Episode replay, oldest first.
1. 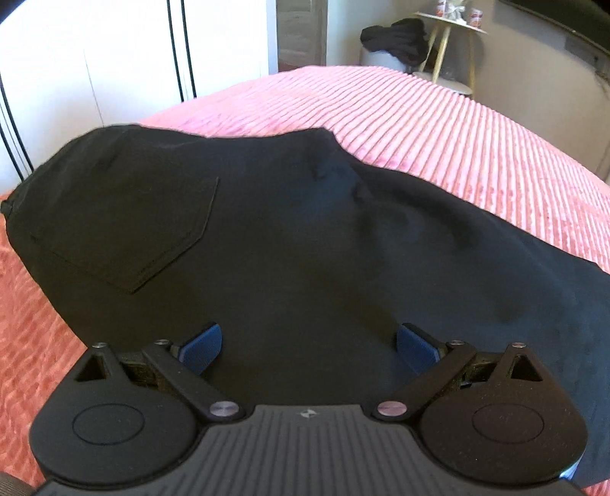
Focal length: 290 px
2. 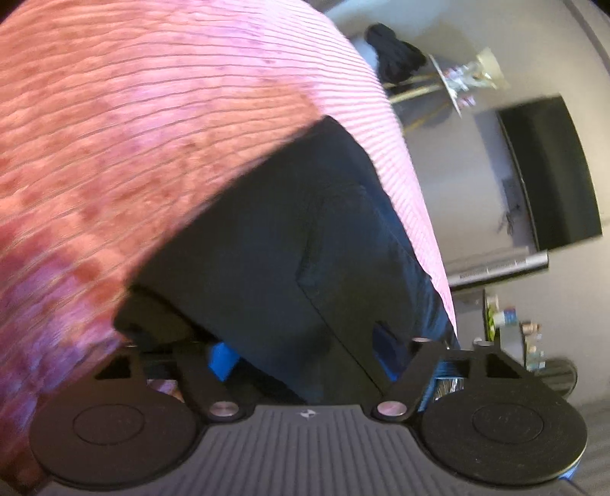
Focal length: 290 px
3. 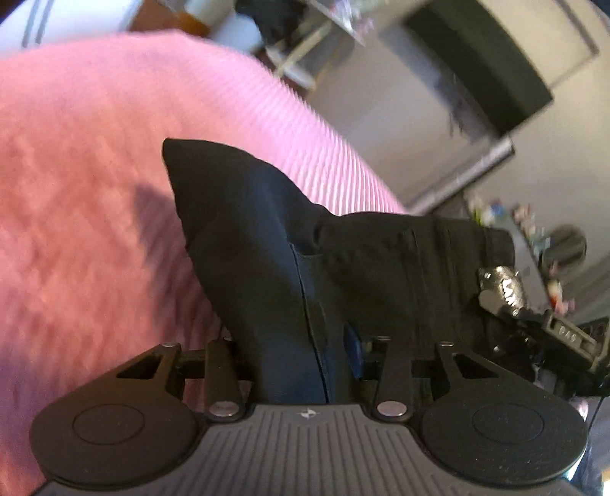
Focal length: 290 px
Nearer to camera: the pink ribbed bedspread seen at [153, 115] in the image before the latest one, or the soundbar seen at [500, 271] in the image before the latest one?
the pink ribbed bedspread

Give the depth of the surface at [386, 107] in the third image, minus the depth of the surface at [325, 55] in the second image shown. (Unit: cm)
127.2 cm

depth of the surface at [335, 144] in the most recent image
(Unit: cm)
around 51.6 cm

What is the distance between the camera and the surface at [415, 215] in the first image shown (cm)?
around 22.3 cm

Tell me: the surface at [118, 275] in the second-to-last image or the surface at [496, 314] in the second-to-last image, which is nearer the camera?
the surface at [118, 275] in the second-to-last image

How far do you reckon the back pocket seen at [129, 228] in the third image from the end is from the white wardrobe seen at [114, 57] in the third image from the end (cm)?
around 110.9 cm

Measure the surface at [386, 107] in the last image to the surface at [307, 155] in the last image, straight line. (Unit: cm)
around 157.7 cm

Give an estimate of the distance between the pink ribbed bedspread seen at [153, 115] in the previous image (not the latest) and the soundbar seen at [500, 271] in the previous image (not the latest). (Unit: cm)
around 183.8 cm

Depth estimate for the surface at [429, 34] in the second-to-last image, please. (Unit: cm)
around 146.1 cm

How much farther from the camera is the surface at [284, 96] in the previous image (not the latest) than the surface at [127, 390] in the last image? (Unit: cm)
19.4 cm

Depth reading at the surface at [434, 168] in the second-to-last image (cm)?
around 178.7 cm

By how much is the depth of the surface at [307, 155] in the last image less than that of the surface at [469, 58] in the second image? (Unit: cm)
97.1 cm

